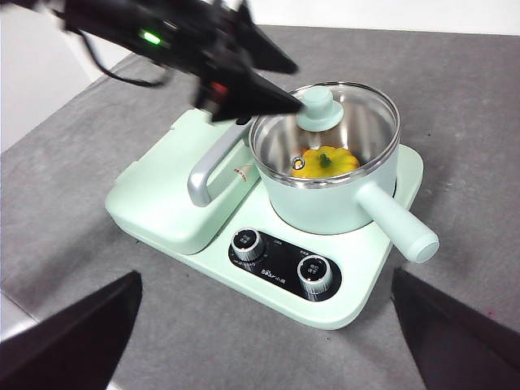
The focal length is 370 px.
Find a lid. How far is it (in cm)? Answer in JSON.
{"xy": [317, 140], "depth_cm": 42.2}
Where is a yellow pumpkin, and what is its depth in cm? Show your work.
Position in the image: (327, 162)
Edges: (305, 162), (358, 162)
Size in pixels = 358 - 305 = 53 px
Physical size ≈ 5.8 cm
Depth = focal length × physical size / size in pixels = 370 × 5.8 / 53 = 40.5 cm
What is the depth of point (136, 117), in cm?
76.3
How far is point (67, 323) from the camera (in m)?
0.087
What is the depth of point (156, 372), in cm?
40.8
